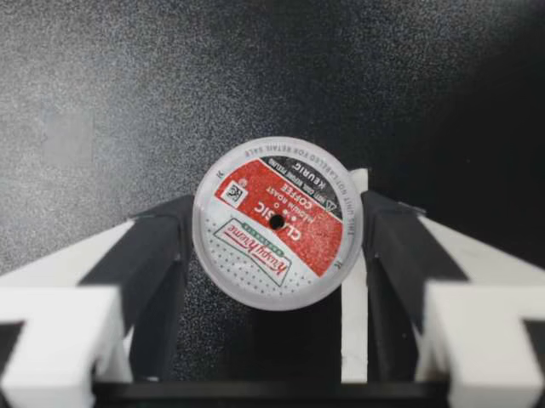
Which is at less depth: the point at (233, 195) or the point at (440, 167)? the point at (233, 195)
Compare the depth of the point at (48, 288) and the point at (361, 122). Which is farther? the point at (361, 122)
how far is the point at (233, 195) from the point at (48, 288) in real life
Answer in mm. 60 mm
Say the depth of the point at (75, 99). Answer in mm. 197 mm
